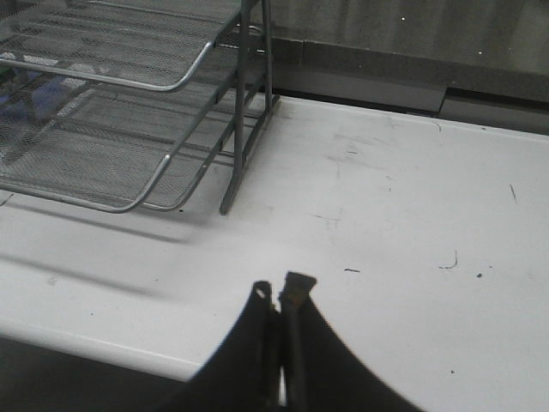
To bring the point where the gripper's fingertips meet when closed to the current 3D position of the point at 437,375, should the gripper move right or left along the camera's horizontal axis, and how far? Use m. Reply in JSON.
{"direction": "right", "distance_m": 0.132}

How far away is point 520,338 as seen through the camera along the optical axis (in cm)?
37.9

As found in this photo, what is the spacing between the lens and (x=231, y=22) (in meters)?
0.407

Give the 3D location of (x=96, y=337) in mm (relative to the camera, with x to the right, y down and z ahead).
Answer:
(-146, 118, 355)

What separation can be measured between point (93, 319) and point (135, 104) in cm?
34.5

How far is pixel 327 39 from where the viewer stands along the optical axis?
0.632 meters

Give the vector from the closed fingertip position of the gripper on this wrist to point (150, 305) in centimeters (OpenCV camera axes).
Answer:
(-11.2, 6.6, 26.6)

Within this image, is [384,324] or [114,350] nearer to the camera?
[114,350]

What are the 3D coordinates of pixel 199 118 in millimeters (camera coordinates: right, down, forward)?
(-67, -73, 393)

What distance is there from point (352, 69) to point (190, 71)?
0.341 metres

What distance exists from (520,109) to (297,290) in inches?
26.01

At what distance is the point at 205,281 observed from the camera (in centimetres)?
40.5

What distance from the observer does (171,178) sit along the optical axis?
0.499 metres

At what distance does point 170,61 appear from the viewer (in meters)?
0.407

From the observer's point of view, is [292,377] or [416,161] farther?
[416,161]

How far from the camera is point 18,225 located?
446 mm

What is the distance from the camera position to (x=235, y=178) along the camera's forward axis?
1.652ft

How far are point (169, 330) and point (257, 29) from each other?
1.204ft

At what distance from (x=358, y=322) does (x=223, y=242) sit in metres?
0.158

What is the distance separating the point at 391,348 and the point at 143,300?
22.3cm

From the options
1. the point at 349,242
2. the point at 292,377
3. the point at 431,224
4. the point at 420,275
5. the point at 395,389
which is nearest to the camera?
the point at 292,377

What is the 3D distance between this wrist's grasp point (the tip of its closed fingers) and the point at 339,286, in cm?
30.7

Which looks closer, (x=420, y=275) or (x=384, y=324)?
(x=384, y=324)

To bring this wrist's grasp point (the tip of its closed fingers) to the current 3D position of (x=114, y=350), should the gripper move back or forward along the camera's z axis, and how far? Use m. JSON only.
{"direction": "forward", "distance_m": 0.233}

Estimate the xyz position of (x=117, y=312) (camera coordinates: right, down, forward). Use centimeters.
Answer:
(-13.5, 10.3, 37.4)

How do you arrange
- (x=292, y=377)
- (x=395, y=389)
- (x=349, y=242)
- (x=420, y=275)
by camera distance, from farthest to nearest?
1. (x=349, y=242)
2. (x=420, y=275)
3. (x=395, y=389)
4. (x=292, y=377)

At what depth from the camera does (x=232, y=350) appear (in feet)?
0.258
